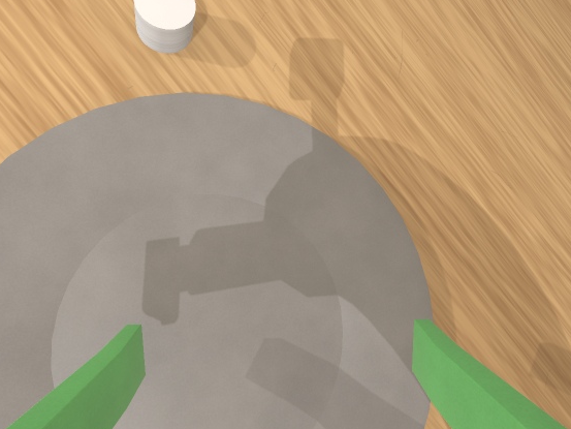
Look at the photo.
> Find the depth of the plate at 210,275.
About 7.9 in.
> What distance is the cylinder at 164,13 from the camera at?
About 7.7 in.
> The point at 540,250 vs the point at 238,208: is the first one farther from the camera? (Y/N)
Y.
> Depth-wise, which is further back, the point at 478,177 or the point at 12,295?
The point at 478,177.
> Distance of the point at 251,0 from the lens?
About 9.4 in.
> When you look at this photo, can you tell me which of the two, the point at 422,408 or the point at 557,178, is positioned farther away from the camera that took it?
The point at 557,178.
> The point at 422,408 is how far from the plate at 210,275?
About 5.5 in.
> In three-dimensional space, how far apart are the point at 478,177 and the cylinder at 164,13?
About 9.1 in.
